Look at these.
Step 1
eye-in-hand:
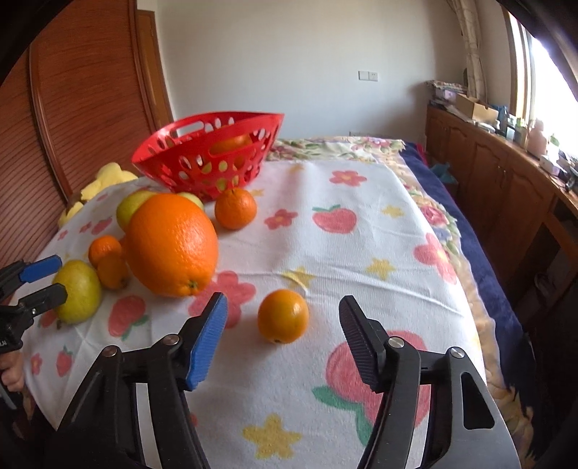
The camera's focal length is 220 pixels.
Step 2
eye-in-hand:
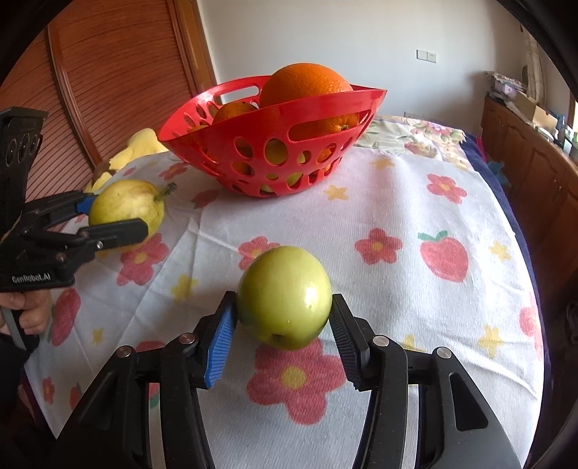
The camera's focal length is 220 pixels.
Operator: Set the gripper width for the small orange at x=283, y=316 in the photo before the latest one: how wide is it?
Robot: 3.2 cm
